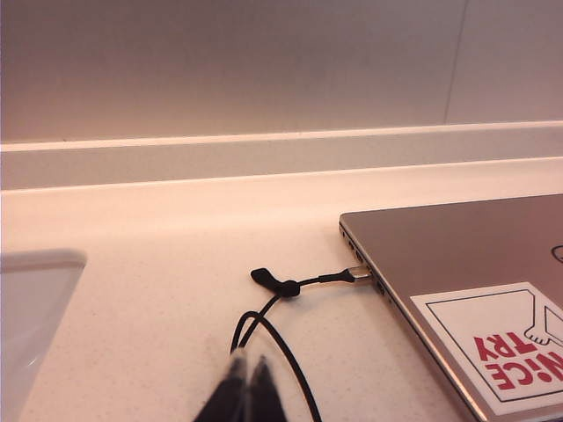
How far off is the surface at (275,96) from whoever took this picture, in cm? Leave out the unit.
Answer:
50
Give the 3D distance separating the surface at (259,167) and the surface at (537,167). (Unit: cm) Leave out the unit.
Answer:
39
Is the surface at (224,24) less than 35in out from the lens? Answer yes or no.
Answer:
yes
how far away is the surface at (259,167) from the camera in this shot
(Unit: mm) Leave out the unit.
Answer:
522
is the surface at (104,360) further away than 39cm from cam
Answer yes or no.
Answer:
no
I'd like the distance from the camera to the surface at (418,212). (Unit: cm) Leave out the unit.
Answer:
39
